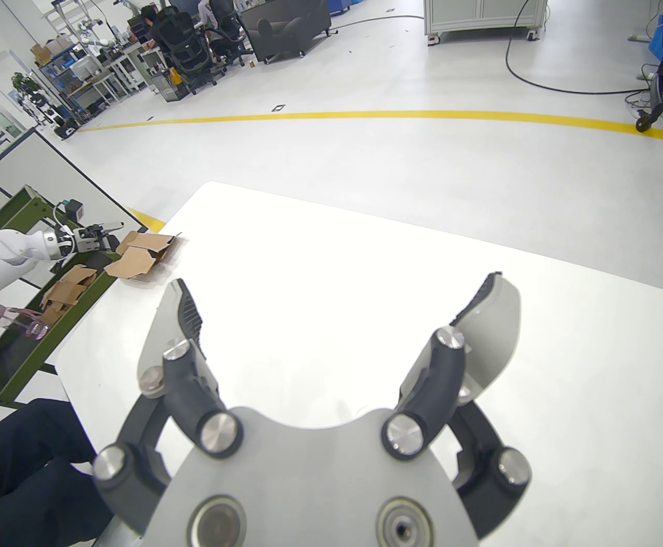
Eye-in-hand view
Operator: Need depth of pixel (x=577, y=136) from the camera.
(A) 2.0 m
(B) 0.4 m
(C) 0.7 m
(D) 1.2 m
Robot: D
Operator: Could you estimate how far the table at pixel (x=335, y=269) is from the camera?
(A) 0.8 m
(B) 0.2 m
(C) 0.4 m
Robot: C
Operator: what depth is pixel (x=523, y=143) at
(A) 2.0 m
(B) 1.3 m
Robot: B
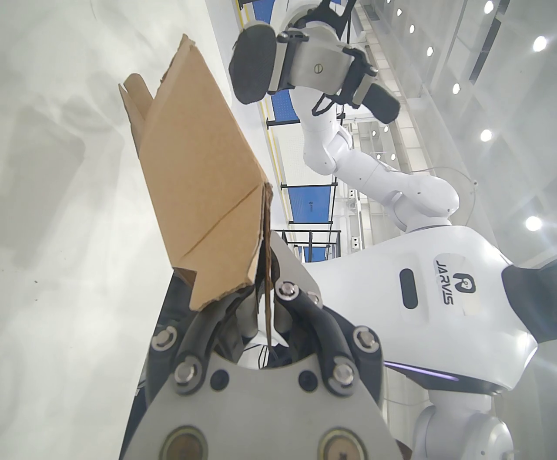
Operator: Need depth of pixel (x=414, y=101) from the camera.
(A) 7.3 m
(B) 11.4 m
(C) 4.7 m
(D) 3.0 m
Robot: C
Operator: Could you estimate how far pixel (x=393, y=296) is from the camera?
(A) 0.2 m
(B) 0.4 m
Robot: B
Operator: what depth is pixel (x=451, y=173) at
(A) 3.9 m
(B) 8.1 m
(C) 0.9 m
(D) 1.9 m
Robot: A
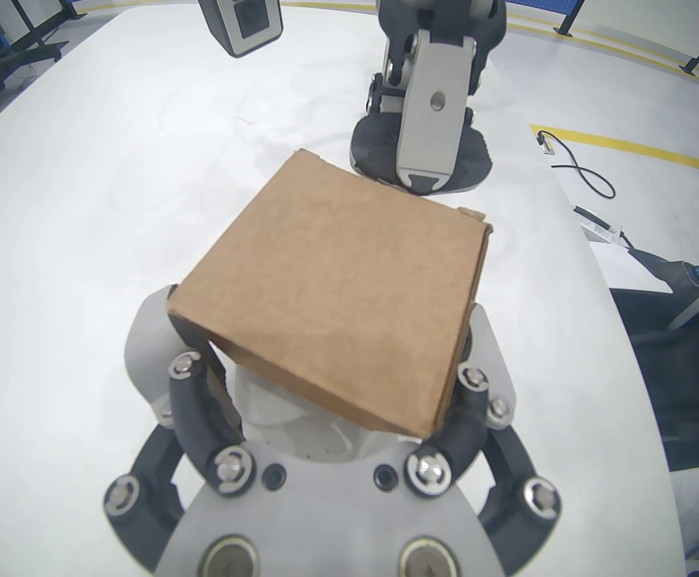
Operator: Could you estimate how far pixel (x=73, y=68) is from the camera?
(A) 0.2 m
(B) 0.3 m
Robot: B
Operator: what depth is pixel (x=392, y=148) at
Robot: 0.1 m
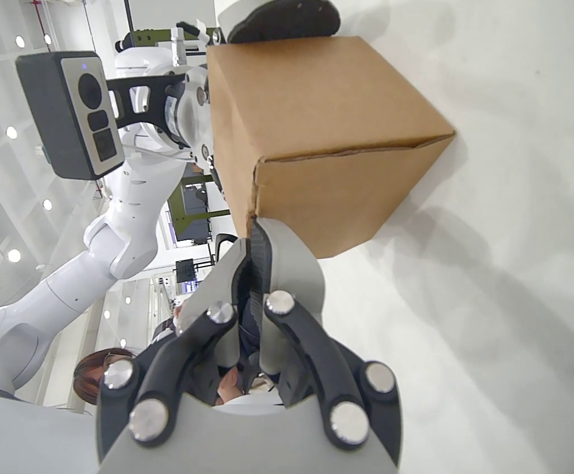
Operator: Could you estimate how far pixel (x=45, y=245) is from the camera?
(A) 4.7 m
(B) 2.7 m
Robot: A
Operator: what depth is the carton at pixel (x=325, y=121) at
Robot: 0.1 m
